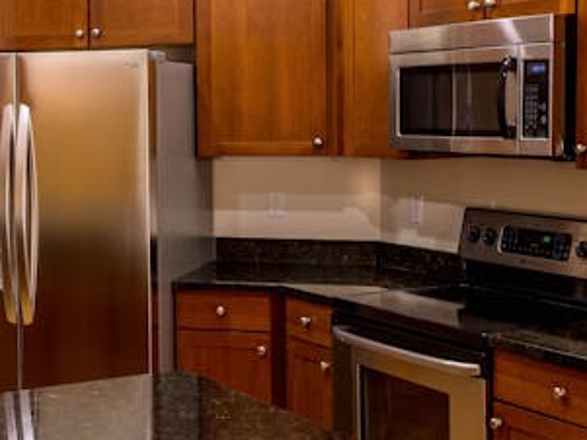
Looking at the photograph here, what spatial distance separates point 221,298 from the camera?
161 inches

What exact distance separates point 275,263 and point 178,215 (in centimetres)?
54

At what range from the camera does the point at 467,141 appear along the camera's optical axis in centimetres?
357

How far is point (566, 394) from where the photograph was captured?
297 centimetres

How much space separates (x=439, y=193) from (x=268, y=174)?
73 cm

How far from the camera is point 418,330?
3.48 meters

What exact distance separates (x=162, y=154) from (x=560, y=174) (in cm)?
131

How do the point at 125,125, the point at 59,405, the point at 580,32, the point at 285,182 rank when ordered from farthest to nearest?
the point at 285,182, the point at 125,125, the point at 580,32, the point at 59,405

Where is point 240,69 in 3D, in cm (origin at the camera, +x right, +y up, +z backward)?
(-19, 56, -425)

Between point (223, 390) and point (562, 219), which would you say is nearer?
point (223, 390)

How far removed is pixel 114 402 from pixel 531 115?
163cm

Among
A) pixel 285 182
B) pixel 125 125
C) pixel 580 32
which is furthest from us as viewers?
pixel 285 182

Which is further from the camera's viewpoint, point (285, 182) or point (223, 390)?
point (285, 182)

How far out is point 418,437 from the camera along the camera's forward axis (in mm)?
3508

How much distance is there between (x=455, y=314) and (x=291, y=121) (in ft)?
3.51

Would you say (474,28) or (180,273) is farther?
(180,273)

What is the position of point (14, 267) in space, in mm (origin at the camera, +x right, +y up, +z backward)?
(-969, -169, -3949)

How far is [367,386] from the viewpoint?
12.1ft

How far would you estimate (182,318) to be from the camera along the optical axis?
412cm

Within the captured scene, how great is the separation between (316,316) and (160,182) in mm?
710

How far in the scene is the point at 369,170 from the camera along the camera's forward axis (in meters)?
4.55

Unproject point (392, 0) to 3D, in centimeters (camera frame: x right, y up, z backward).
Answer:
(33, 73, -388)

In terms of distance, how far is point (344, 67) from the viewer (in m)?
4.10
